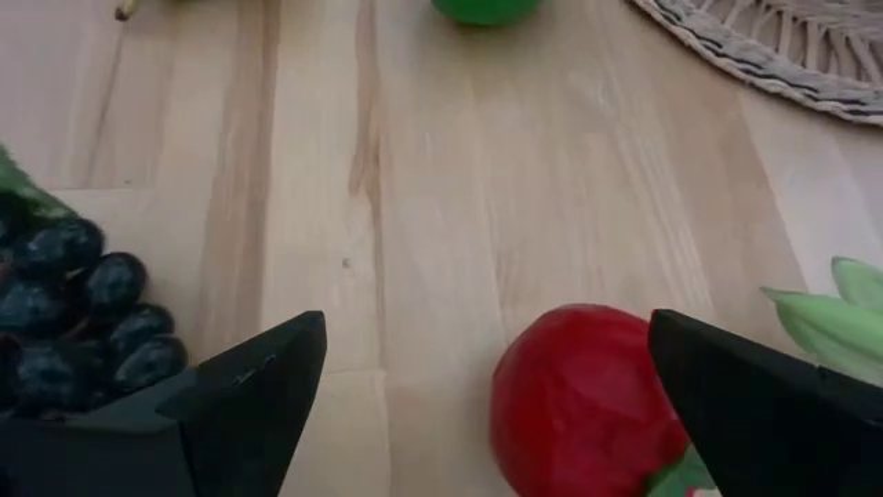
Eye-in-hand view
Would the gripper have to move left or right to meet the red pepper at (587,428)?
I'm going with right.
